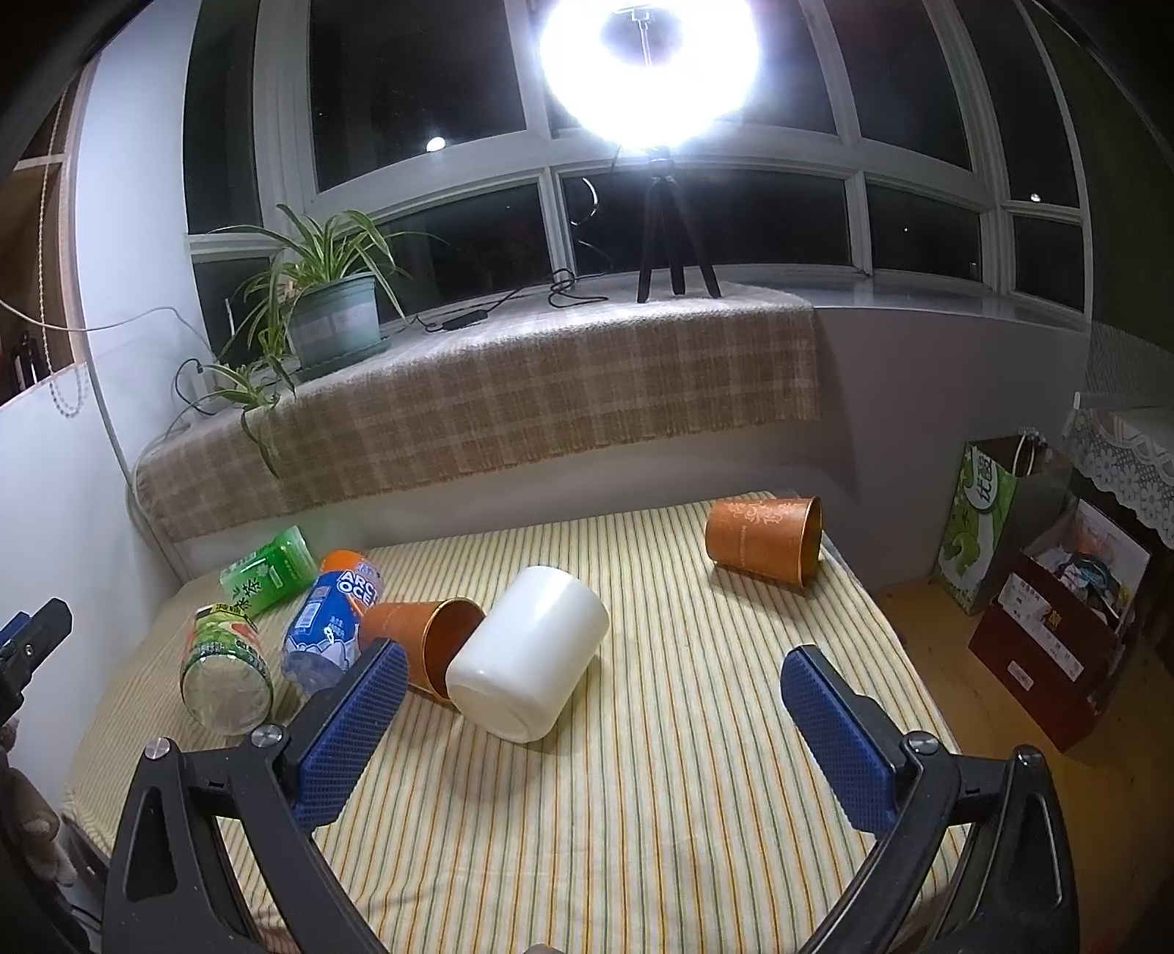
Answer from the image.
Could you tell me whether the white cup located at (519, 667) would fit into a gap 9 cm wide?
Yes
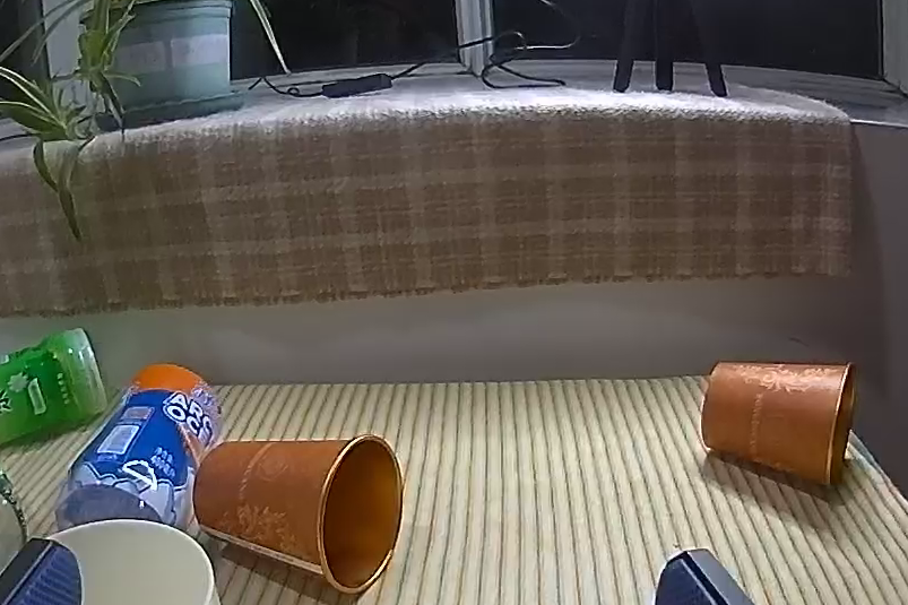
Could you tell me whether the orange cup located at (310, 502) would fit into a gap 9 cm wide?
Yes
